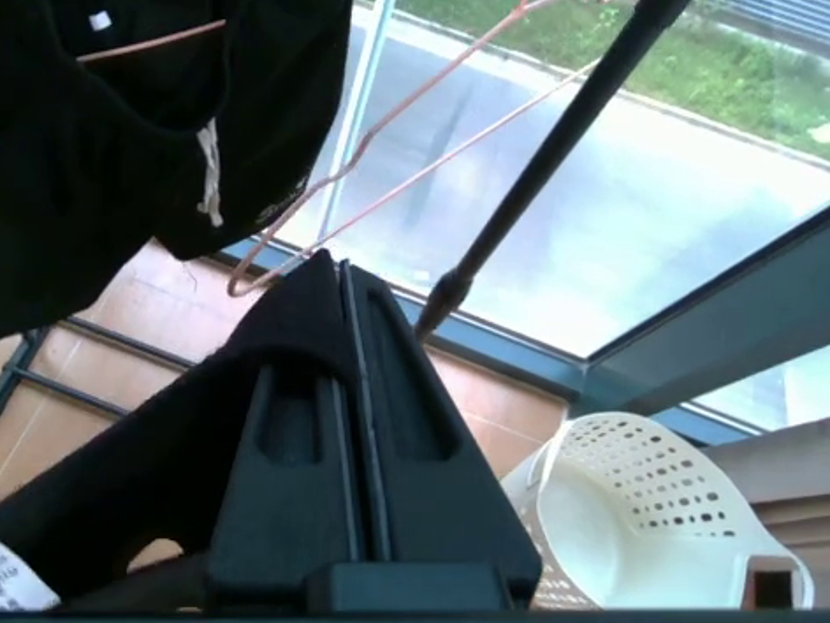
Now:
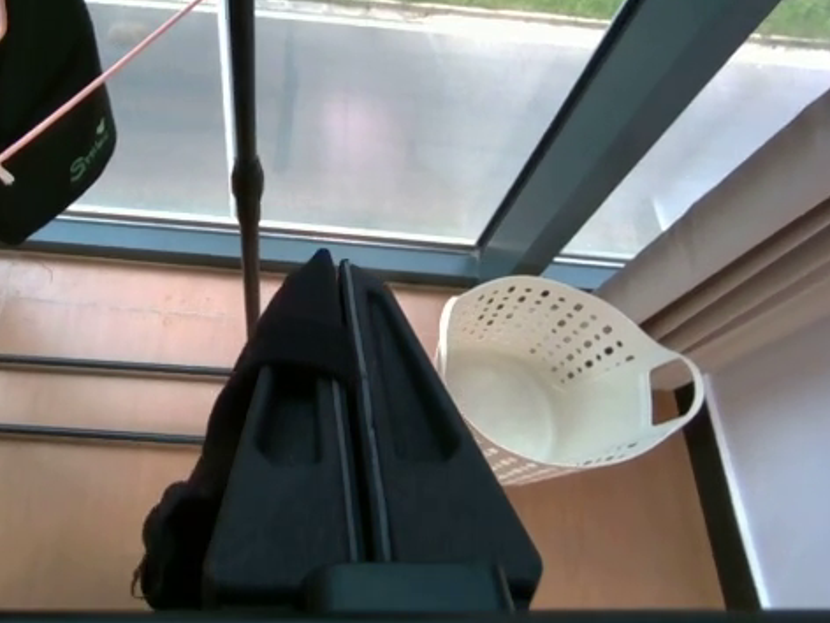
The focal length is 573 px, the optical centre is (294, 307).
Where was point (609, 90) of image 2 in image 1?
[802, 270]
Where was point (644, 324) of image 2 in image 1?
[757, 505]
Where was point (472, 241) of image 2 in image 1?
[584, 354]
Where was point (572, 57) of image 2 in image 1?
[766, 220]
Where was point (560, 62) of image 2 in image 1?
[751, 221]
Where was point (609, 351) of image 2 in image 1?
[706, 517]
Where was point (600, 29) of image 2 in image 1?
[810, 203]
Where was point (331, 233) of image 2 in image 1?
hidden
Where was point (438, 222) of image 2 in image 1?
[556, 325]
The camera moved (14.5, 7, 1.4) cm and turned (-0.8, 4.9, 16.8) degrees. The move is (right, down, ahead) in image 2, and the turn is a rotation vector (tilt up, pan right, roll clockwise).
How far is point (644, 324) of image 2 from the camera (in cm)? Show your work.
In image 1: (757, 505)
Lens distortion: small
Corrected for the turn = (757, 505) rotated by (0.8, -4.9, -16.8) degrees = (713, 358)
Disparity in x = 713 − 644 = 69 px
Pixels from centre = 713 − 294 = 419 px
Depth = (focal length × move right − pixels from centre × move ahead) ÷ disparity = (573 × 14.5 − 419 × 1.4) ÷ 69 = (8308.5 − 586.6) ÷ 69 = 7721.9 ÷ 69 = 111.9 cm
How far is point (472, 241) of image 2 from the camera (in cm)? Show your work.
In image 1: (584, 354)
Lens distortion: small
Corrected for the turn = (584, 354) rotated by (0.8, -4.9, -16.8) degrees = (525, 269)
Disparity in x = 525 − 472 = 53 px
Pixels from centre = 525 − 294 = 231 px
Depth = (focal length × move right − pixels from centre × move ahead) ÷ disparity = (573 × 14.5 − 231 × 1.4) ÷ 53 = (8308.5 − 323.4) ÷ 53 = 7985.1 ÷ 53 = 150.7 cm
